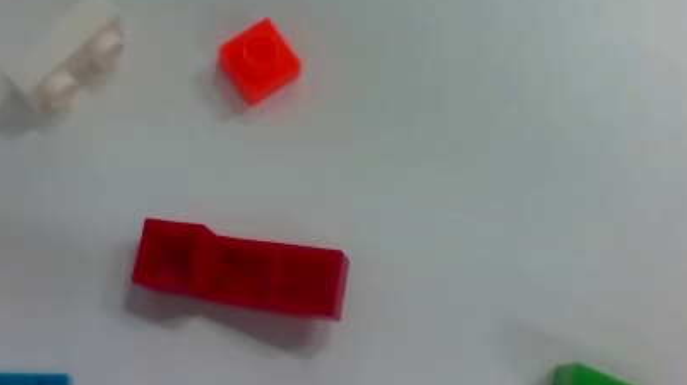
The dark red block seen at (240, 269) is roughly 1.6 cm across.
The actual length of the dark red block seen at (240, 269) is close to 4.9 cm.
The depth of the whitish block seen at (64, 50) is 25.6 cm.
The depth of the dark red block seen at (240, 269) is 24.6 cm.
